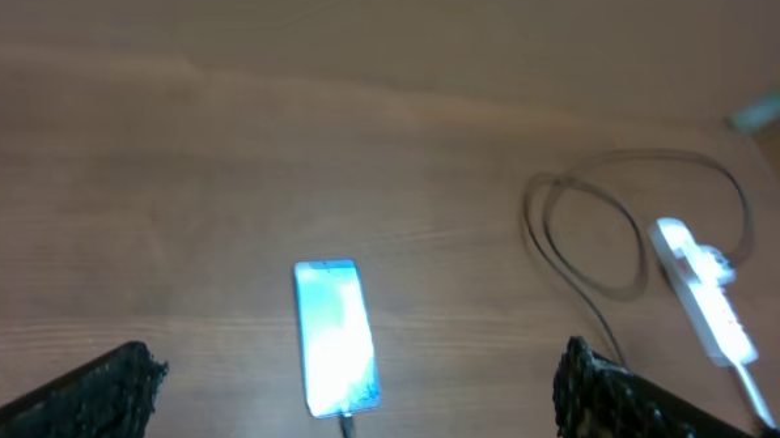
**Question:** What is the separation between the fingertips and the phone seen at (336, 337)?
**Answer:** Roughly 379 millimeters

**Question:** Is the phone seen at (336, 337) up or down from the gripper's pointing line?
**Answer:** Down

